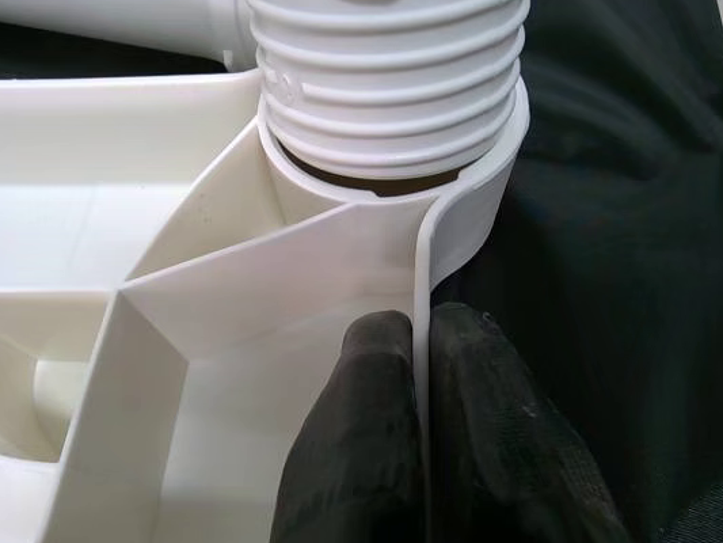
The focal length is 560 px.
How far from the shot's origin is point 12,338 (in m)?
0.14

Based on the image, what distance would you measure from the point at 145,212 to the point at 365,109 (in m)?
0.10

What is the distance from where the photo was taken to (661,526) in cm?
10.3

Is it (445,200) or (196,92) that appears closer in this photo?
(445,200)

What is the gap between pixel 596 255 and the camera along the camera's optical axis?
0.14 meters

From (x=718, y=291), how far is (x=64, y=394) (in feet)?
0.53

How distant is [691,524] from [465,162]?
0.08m

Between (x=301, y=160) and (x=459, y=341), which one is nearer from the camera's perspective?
(x=459, y=341)

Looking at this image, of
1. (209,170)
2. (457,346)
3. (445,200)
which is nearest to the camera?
(457,346)

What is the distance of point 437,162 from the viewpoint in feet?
0.33

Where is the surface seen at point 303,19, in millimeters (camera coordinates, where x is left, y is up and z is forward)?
(8, 37, 83)

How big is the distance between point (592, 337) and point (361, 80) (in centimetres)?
7.8

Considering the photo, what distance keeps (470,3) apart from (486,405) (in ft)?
0.19

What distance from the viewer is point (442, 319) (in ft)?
0.28

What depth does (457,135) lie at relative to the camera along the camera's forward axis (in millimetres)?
98

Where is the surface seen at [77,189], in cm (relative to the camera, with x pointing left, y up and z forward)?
(8.8, 2.5, 17.5)

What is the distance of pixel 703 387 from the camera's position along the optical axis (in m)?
0.12

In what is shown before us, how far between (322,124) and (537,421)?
0.201 feet

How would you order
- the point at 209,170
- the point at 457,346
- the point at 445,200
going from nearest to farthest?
the point at 457,346, the point at 445,200, the point at 209,170

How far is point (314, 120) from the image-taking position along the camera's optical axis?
98 millimetres

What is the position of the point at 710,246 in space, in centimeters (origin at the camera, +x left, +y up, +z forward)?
(-8.8, 0.6, 13.8)

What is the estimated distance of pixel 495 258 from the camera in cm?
13.5
